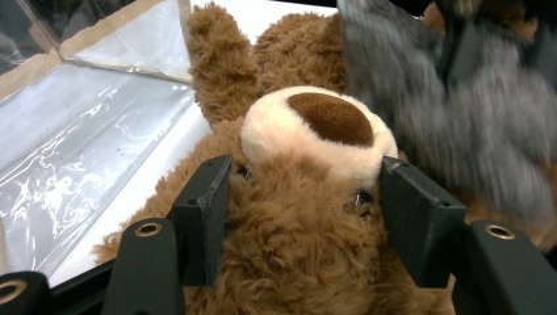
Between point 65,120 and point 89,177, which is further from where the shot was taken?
point 65,120
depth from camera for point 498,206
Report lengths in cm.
11.1
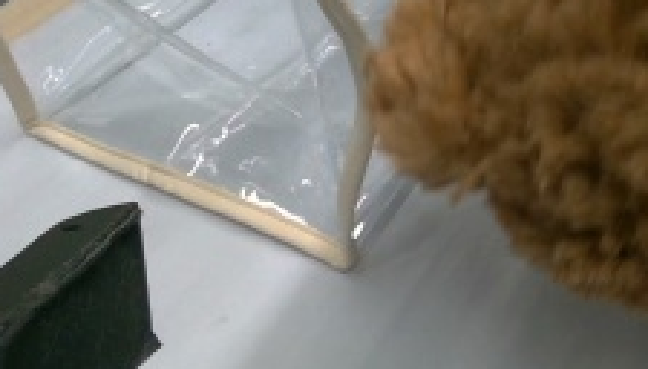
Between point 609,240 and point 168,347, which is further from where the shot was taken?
point 168,347
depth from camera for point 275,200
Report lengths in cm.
29.1
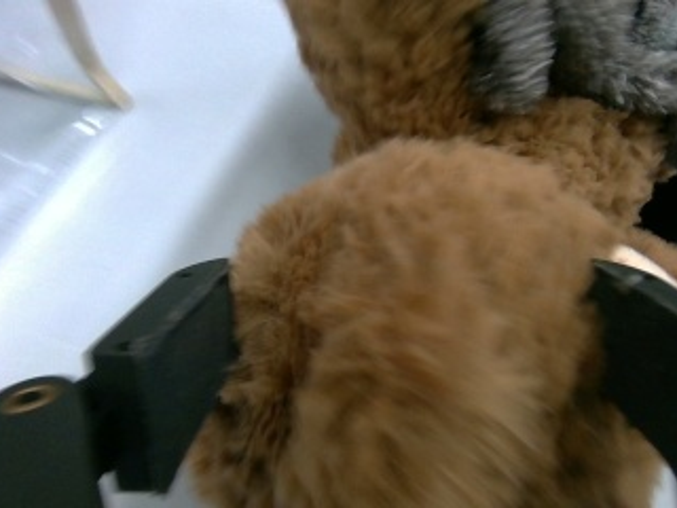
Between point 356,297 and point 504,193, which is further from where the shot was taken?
point 504,193
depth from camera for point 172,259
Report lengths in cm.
21.4
